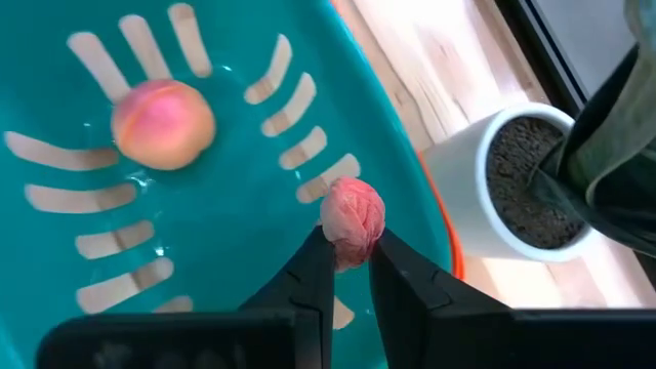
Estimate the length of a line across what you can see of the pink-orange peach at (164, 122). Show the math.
Physical size: about 5.3 cm
Edges: (128, 157), (198, 92)
Size in pixels = sqrt((198 - 128)^2 + (157 - 92)^2) = 96 px
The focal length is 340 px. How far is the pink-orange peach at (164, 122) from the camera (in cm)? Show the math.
Distance from the camera = focal length * physical size / size in pixels = 340 * 5.3 / 96 = 18.8 cm
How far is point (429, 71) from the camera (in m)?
0.273
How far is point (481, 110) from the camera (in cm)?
27.8
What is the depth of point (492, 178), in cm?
18.9
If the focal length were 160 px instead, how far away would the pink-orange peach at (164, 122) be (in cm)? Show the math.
Distance from the camera = focal length * physical size / size in pixels = 160 * 5.3 / 96 = 8.8 cm
